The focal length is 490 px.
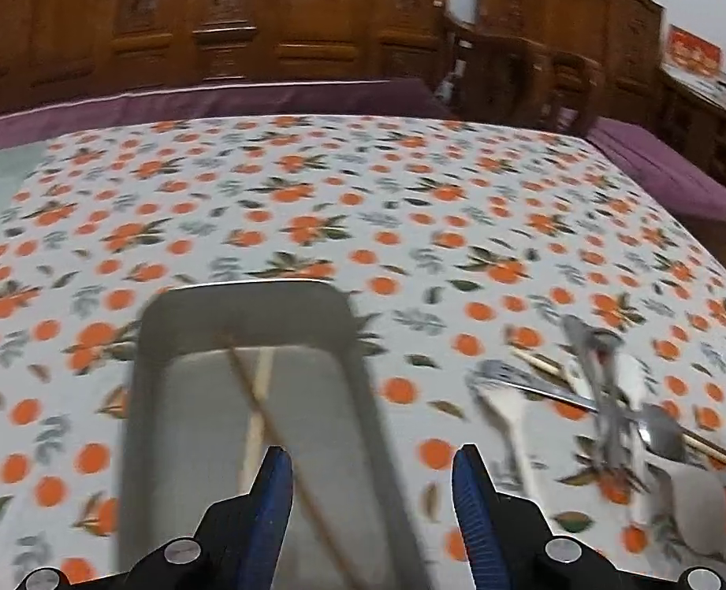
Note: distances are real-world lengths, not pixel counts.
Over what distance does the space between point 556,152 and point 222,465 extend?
2.166ft

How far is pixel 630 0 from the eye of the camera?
47.90 inches

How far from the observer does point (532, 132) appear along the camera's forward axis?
2.425ft

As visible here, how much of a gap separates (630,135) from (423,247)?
3.826 feet

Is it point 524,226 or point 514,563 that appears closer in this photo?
point 514,563

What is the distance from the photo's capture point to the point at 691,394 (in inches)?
12.63

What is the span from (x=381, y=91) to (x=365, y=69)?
12.7 centimetres

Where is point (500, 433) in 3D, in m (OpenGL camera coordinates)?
(0.085, -0.084, -0.281)

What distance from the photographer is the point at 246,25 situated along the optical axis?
1.109 m

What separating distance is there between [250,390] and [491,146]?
523 millimetres

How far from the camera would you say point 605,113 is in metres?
1.387

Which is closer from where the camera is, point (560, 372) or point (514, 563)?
point (514, 563)

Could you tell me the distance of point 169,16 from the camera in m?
1.050

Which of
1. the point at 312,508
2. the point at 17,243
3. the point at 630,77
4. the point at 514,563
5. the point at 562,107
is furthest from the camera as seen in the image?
the point at 630,77

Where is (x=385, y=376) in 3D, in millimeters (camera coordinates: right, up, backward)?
(14, -52, -307)

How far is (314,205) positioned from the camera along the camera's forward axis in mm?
464

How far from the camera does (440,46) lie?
1217 mm
